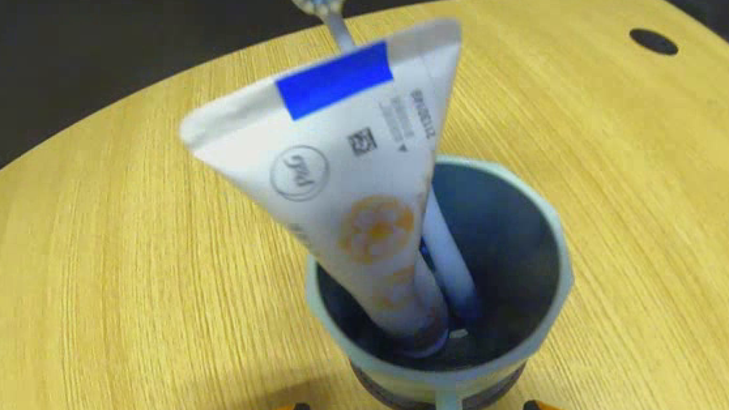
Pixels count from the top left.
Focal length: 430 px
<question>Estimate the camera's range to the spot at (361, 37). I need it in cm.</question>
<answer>Roughly 39.1 cm.</answer>
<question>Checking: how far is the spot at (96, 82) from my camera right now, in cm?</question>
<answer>That's 39.6 cm.</answer>
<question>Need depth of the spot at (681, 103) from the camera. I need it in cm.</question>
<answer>Roughly 29.8 cm.</answer>
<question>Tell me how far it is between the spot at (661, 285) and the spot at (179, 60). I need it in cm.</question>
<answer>Straight line: 50.7 cm.</answer>
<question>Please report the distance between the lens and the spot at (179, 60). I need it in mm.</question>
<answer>416 mm, roughly.</answer>
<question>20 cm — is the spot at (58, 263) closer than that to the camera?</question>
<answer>no</answer>
